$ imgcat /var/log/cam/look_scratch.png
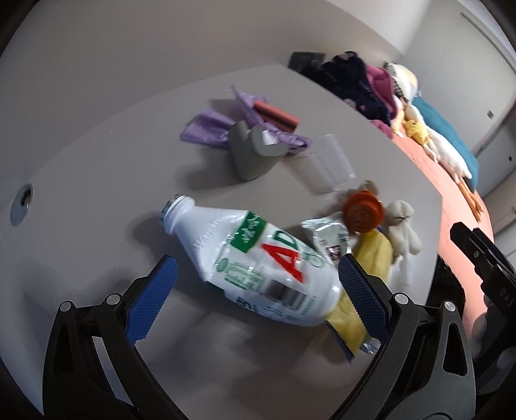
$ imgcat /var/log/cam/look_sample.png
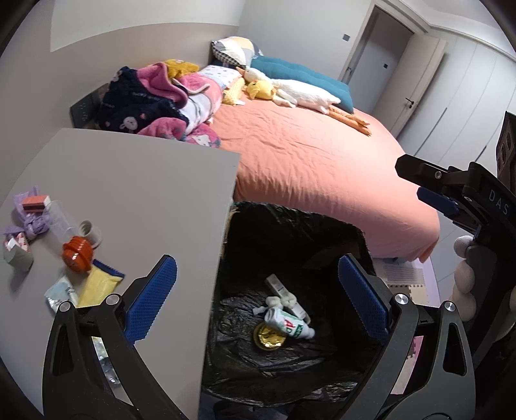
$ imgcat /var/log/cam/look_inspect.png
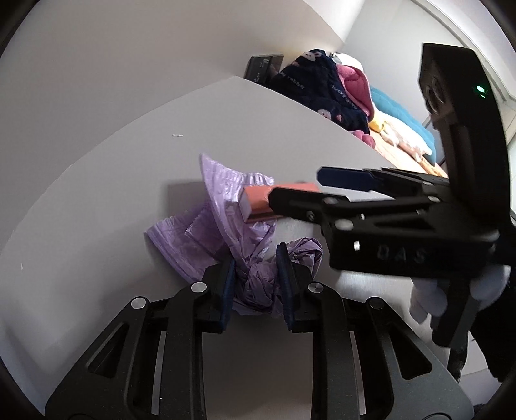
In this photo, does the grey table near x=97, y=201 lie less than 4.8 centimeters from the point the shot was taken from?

no

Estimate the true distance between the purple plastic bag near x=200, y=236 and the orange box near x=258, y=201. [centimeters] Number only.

4.3

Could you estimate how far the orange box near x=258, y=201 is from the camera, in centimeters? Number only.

12.5

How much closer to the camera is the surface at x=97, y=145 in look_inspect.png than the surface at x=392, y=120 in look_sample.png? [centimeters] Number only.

199.7

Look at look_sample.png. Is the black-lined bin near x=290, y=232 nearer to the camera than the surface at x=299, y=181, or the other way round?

black-lined bin near x=290, y=232

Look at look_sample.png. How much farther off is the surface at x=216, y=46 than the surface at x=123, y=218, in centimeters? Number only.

99.2

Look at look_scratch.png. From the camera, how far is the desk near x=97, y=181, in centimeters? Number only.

16.2

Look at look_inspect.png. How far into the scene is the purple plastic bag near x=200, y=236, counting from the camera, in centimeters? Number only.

11.8

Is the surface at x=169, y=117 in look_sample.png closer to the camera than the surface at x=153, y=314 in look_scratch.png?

no

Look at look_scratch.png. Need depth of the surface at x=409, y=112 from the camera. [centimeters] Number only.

108.3

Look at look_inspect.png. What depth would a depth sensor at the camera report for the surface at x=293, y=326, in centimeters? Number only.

6.3

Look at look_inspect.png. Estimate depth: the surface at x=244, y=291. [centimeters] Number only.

10.4

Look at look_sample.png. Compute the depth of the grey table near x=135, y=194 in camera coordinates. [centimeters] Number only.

24.9

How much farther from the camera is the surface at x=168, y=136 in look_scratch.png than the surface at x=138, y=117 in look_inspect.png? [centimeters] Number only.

3.3

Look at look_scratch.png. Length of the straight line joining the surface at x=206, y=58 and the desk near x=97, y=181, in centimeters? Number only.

26.0

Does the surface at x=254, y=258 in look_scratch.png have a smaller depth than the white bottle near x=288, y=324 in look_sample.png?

yes

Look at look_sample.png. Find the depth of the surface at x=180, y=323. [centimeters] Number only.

16.9

